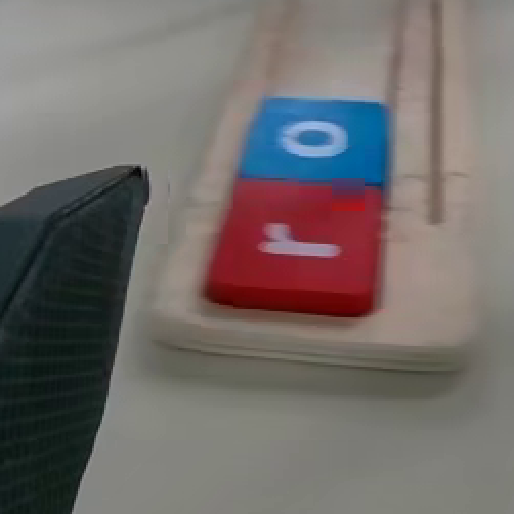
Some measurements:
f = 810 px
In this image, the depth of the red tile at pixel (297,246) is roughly 14.3 centimeters.
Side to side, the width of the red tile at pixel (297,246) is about 2.9 centimeters.
